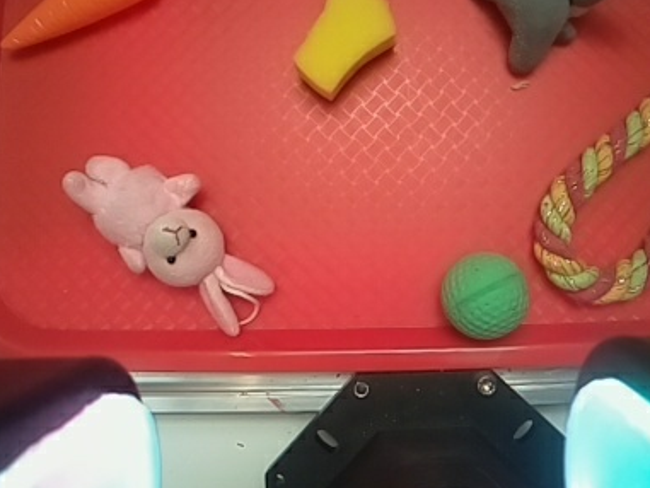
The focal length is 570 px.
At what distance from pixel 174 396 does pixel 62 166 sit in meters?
0.135

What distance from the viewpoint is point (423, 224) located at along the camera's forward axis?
284 millimetres

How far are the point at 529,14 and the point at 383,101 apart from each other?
0.083 metres

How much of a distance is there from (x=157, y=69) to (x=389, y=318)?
179 millimetres

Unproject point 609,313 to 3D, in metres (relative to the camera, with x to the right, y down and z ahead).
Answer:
(0.141, 0.035, 0.274)

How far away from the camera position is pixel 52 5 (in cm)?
28.0

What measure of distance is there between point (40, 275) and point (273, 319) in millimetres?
127

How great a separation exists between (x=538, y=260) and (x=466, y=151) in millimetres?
65

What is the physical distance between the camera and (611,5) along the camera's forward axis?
279 millimetres

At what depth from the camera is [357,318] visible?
286 mm

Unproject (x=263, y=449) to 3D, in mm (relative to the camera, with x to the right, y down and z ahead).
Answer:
(-31, 104, 293)

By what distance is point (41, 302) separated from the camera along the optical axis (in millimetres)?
300

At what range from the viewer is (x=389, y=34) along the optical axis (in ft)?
0.843

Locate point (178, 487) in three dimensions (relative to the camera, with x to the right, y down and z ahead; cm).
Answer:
(-7.5, 12.4, 29.6)

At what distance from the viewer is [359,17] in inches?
10.09

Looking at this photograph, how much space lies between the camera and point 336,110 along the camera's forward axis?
288 millimetres

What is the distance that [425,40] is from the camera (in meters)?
0.286

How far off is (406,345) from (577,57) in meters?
0.173
